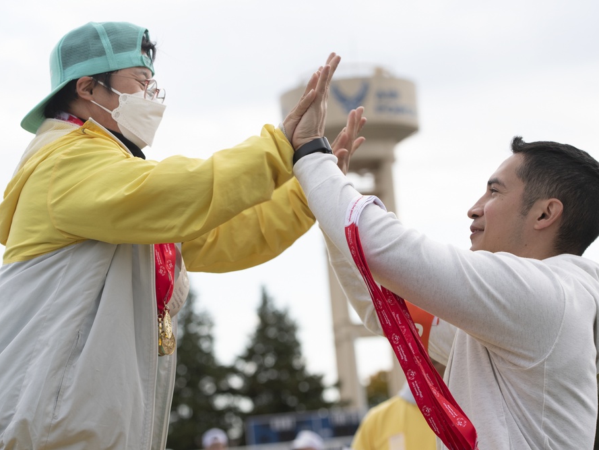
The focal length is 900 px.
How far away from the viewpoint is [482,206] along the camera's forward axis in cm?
343

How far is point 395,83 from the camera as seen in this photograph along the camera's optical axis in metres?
39.7

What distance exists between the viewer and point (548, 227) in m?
3.29

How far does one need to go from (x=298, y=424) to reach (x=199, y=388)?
13.8m

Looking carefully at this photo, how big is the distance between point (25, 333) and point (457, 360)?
1576 mm

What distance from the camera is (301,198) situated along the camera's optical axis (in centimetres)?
416

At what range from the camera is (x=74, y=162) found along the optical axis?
3.38m

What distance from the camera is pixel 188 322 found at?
147 feet

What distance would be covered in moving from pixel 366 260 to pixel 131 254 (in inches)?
39.4

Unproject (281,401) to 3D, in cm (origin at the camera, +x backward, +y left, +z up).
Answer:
(-4428, 90, -867)

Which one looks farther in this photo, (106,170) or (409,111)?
(409,111)

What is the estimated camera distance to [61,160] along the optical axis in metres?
3.39

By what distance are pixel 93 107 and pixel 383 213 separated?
1401mm

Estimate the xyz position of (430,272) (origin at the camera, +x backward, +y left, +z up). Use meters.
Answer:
(-2.89, -0.42, -0.15)

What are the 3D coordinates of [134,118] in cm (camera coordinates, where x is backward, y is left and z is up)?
(-369, 68, 44)

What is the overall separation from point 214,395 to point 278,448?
661 inches

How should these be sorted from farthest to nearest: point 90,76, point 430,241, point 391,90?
point 391,90
point 90,76
point 430,241

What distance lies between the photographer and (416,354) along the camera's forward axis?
120 inches

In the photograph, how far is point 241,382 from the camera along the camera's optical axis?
45.3 m

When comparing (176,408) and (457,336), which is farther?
(176,408)

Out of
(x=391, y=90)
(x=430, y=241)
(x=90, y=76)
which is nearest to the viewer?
(x=430, y=241)

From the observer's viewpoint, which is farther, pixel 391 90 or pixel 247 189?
pixel 391 90

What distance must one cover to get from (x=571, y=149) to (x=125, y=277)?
5.68 feet
